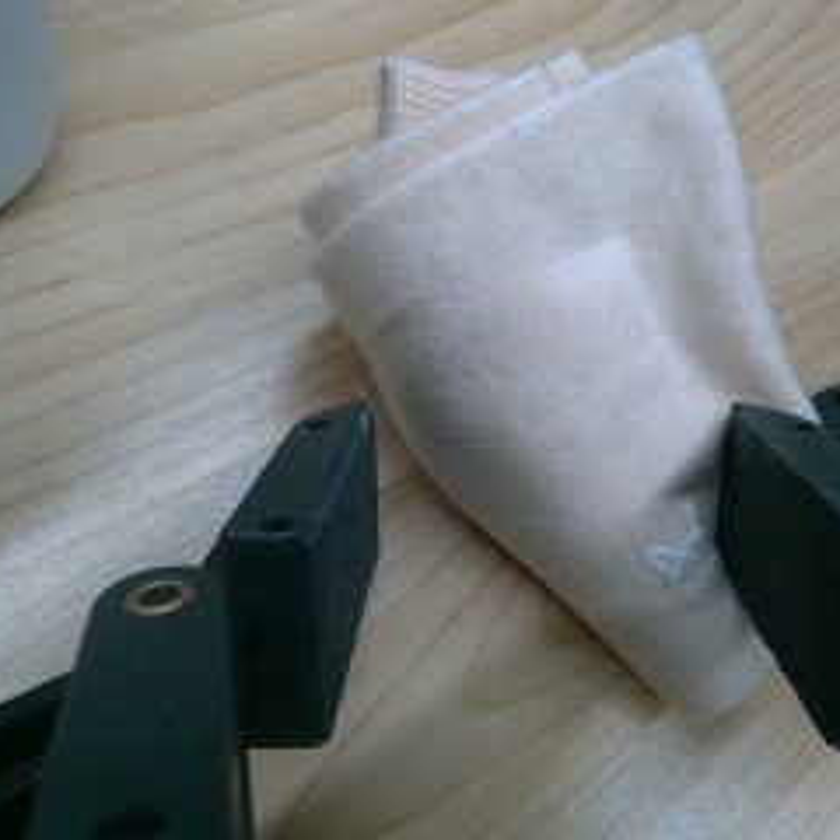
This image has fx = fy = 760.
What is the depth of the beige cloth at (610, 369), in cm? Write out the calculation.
True size ≈ 4.7 cm
Edges: (404, 428), (771, 325)
Apparent size = sqrt((771 - 404)^2 + (428 - 325)^2) = 381 px
Depth = focal length * true size / apparent size = 760 * 4.7 / 381 = 9.4 cm
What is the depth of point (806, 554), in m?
0.071
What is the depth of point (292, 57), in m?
0.152
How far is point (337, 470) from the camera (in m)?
0.080
